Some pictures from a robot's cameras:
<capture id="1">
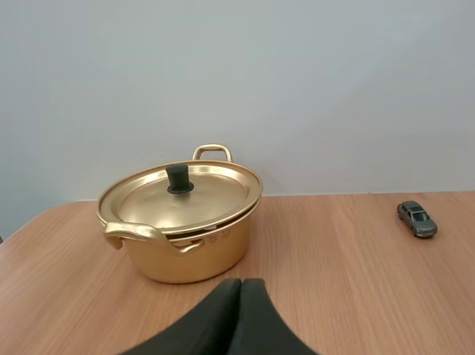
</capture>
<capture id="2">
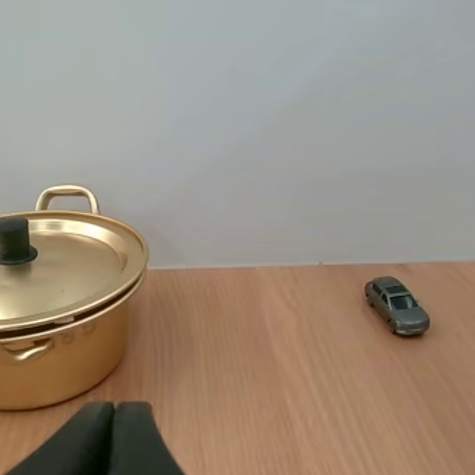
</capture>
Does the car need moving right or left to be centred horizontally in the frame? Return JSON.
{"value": "left"}
